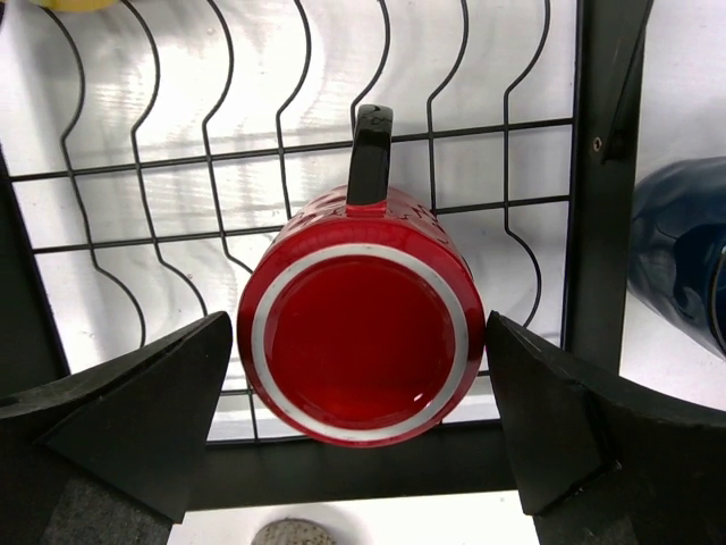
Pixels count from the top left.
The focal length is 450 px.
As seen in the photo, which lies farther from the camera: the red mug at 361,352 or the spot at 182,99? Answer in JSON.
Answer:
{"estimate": "spot at 182,99"}
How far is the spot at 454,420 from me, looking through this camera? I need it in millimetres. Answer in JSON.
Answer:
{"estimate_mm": 263}
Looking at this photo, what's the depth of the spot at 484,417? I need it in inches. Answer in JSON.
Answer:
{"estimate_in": 10.4}
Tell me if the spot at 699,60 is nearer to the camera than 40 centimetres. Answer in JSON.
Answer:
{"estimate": true}
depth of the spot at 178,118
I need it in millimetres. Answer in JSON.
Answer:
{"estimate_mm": 225}
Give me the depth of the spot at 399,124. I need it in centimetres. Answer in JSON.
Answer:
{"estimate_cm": 22.3}
